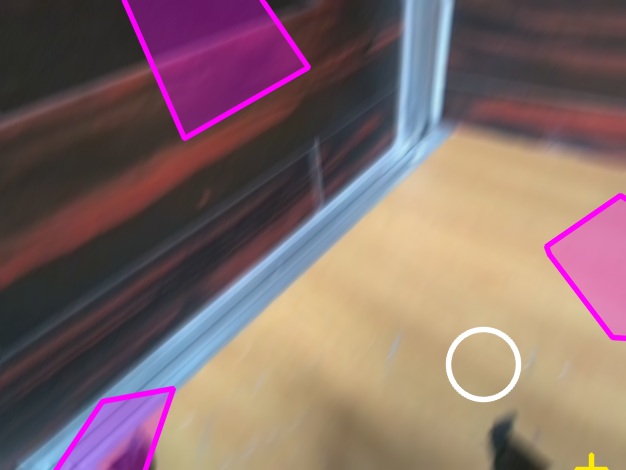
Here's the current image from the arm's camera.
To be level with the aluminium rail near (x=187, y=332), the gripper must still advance 168 millimeters.
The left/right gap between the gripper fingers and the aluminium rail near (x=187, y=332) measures 108 millimeters left.
